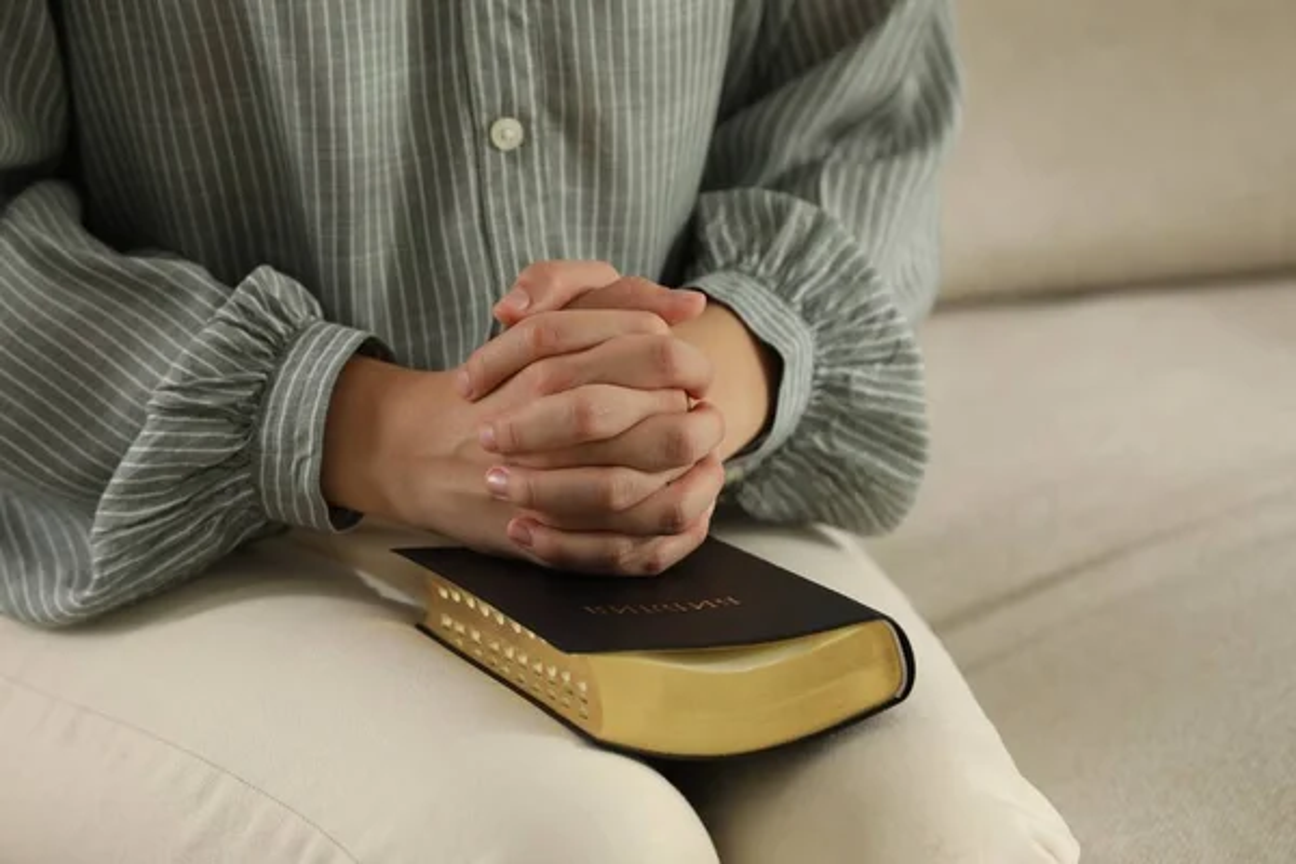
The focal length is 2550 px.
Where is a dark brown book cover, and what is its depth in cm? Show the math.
Pixel: (655, 603)
Edges: (396, 551), (893, 621)
Size in the image = sqrt((893 - 396)**2 + (621 - 551)**2) = 502 px
Real size ~ 14.4 cm
Distance = focal length * real size / size in the image = 2550 * 14.4 / 502 = 73.1 cm
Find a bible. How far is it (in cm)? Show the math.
Pixel: (670, 646)
Edges: (428, 616), (912, 681)
Size in the image = sqrt((912 - 428)**2 + (681 - 616)**2) = 488 px
Real size ~ 13.7 cm
Distance = focal length * real size / size in the image = 2550 * 13.7 / 488 = 71.6 cm
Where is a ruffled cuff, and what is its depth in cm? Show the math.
Pixel: (824, 363)
Edges: (759, 191), (871, 532)
Size in the image = sqrt((871 - 759)**2 + (532 - 191)**2) = 359 px
Real size ~ 12.0 cm
Distance = focal length * real size / size in the image = 2550 * 12.0 / 359 = 85.2 cm
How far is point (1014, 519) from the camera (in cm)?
100.4
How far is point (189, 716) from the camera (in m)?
0.709
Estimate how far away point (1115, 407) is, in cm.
111.0
